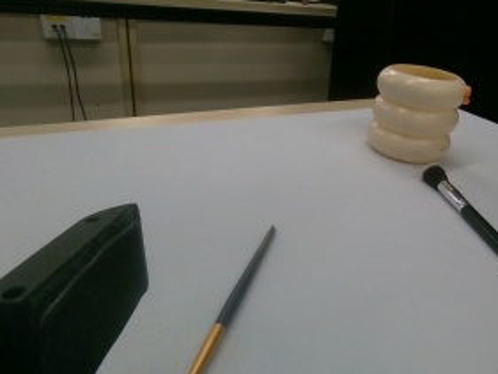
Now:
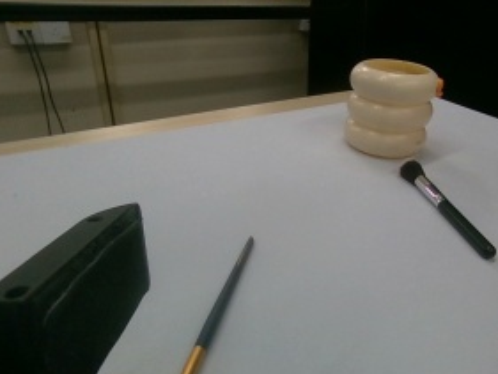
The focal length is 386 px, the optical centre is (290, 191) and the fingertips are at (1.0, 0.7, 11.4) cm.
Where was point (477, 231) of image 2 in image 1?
out of view
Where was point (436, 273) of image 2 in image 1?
[457, 275]
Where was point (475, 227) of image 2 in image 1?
out of view
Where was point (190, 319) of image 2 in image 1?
[206, 303]
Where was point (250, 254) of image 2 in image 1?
[271, 242]
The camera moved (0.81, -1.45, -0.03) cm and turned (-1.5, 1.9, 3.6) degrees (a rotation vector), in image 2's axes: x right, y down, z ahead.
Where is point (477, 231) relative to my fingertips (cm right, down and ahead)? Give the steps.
Same point in image 1: out of view, so can't triangulate
Depth ≈ 32.3 cm
Right of the camera = (x - centre x) * depth / focal length = (477 - 290) * 32.3 / 386 = 15.6 cm
Down from the camera = (y - centre y) * depth / focal length = (231 - 191) * 32.3 / 386 = 3.3 cm
From the fingertips = (right, down, depth) - fingertips = (15.6, 3.3, 32.3) - (1.0, 0.7, 11.4) = (14.6, 2.6, 20.9) cm
Between the fingers? no
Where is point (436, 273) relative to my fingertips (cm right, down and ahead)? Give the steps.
Same point in image 1: (457, 275)
Lens distortion: small
With the camera's turn undone = (457, 275) rotated by (1.5, -1.9, -3.6) degrees = (446, 253)
Shift in y = 253 - 273 = -20 px
Pixels from centre = 253 - 191 = 62 px
Depth = (focal length * move down - pixels from centre * move ahead) / shift = (386 * (-1.45) - 62 * (-0.03)) / (-20) = (-559.7 - (-1.86)) / (-20) = -557.84 / (-20) = 27.9 cm
Right of the camera = (x - centre x) * depth / focal length = (436 - 290) * 27.9 / 386 = 10.6 cm
Down from the camera = (y - centre y) * depth / focal length = (273 - 191) * 27.9 / 386 = 5.9 cm
From the fingertips = (right, down, depth) - fingertips = (10.6, 5.9, 27.9) - (1.0, 0.7, 11.4) = (9.6, 5.2, 16.5) cm
Between the fingers? no
